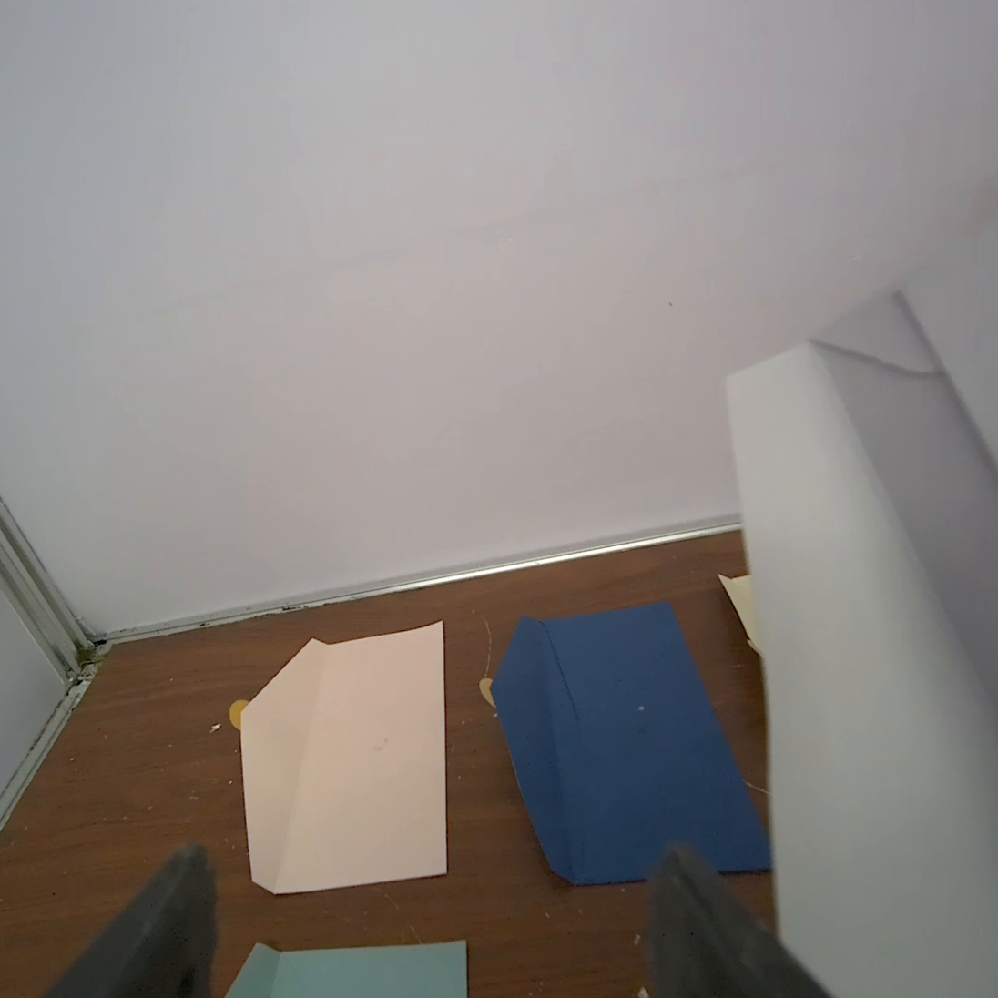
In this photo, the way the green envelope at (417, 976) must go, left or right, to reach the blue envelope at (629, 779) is right.
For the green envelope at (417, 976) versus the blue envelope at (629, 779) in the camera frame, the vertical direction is down.
